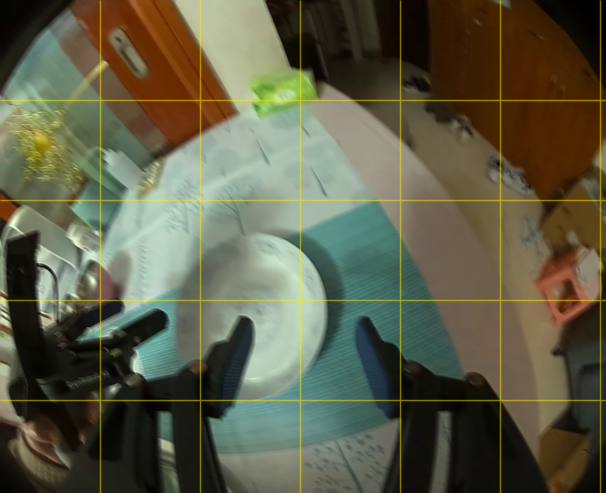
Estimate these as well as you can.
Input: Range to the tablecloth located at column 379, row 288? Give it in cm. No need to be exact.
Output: 22
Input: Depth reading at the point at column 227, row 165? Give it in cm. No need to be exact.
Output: 36
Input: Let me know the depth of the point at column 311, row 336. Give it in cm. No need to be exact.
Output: 20
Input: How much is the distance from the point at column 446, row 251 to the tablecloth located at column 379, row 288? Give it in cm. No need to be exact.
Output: 9
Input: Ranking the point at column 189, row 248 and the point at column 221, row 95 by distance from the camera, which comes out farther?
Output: point at column 221, row 95
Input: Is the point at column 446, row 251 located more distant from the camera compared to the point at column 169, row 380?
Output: yes
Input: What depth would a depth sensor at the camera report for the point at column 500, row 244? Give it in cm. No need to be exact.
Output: 85
